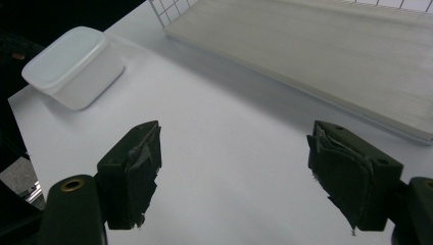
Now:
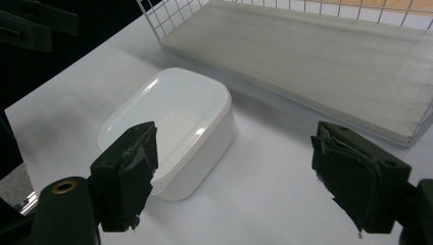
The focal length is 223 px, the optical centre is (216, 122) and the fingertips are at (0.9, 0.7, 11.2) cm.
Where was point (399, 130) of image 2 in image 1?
[422, 126]
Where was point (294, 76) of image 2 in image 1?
[305, 65]
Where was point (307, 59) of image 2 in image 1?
[320, 48]
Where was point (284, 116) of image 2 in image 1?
[291, 107]
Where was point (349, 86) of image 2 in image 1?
[366, 77]
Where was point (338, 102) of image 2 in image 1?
[354, 95]
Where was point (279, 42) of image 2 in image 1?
[289, 29]
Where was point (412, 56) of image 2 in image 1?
out of view
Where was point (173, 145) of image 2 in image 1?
[174, 136]
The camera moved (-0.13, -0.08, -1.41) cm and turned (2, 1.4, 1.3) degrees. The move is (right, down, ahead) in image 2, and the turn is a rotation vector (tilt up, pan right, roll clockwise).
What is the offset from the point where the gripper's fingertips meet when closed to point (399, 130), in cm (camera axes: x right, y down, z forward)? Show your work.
Match in image 1: (422, 126)
Lens distortion: small
Corrected for the turn = (422, 126) rotated by (-2, -1.4, -1.3) degrees = (412, 129)
Parallax in x = 412 - 399 = 13 px
Pixels from centre = 412 - 216 = 196 px
Depth = (focal length × move right - pixels from centre × move ahead) / parallax = (223 × (-0.13) - 196 × (-1.41)) / 13 = (-28.99 - (-276.36)) / 13 = 247.37 / 13 = 19.0 cm
Right of the camera ≈ 15.8 cm
Down from the camera ≈ 0.7 cm
Offset = (right, down, depth) - fingertips = (15.8, 0.7, 19.0) - (0.9, 0.7, 11.2) = (14.9, 0.0, 7.8) cm
Between the fingers? no
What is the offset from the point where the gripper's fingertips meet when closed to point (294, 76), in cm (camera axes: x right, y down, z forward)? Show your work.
Match in image 1: (305, 65)
Lens distortion: small
Corrected for the turn = (305, 65) rotated by (-2, -1.4, -1.3) degrees = (297, 72)
Parallax in y = 72 - 76 = -4 px, too small to triangulate
Depth ≈ 27.0 cm
Right of the camera ≈ 9.6 cm
Down from the camera ≈ -5.6 cm
Offset = (right, down, depth) - fingertips = (9.6, -5.6, 27.0) - (0.9, 0.7, 11.2) = (8.7, -6.3, 15.8) cm
Between the fingers? no
